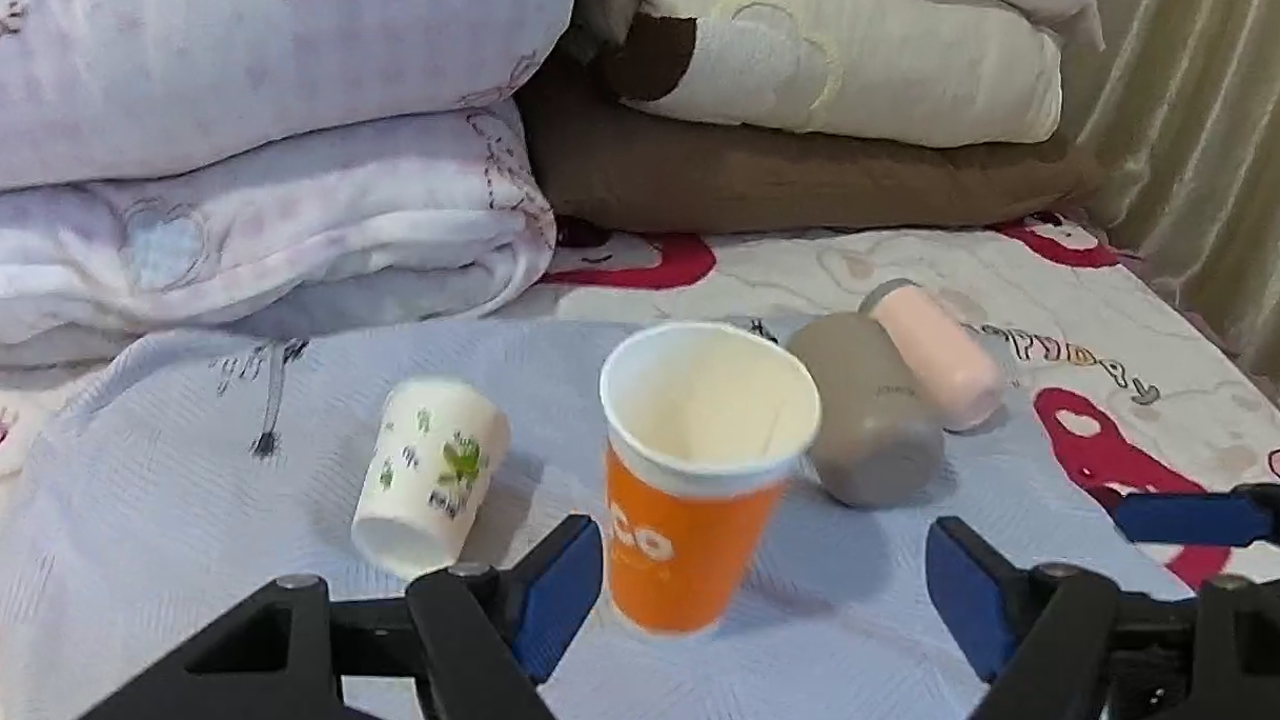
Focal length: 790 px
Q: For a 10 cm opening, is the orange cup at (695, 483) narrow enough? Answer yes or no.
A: yes
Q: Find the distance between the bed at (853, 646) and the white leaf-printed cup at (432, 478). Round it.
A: 22 cm
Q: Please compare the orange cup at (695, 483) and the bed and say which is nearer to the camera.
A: the orange cup
